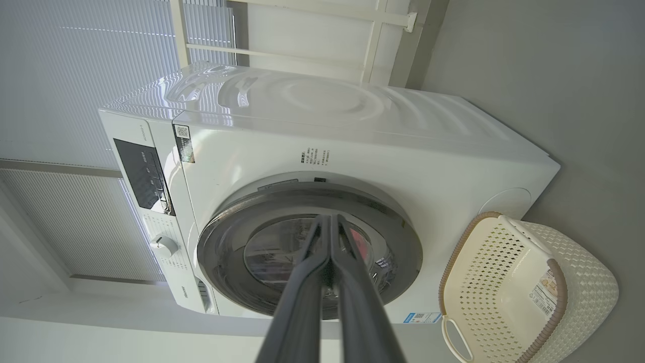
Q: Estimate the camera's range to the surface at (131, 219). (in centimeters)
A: 153.7 centimeters
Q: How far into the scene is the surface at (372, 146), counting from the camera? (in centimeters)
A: 39.8 centimeters
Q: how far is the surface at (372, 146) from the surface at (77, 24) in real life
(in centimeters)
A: 136.0 centimeters
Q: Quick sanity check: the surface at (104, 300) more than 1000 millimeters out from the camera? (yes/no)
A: yes
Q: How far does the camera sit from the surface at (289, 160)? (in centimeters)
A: 41.3 centimeters
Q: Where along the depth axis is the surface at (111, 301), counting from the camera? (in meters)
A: 1.743 meters
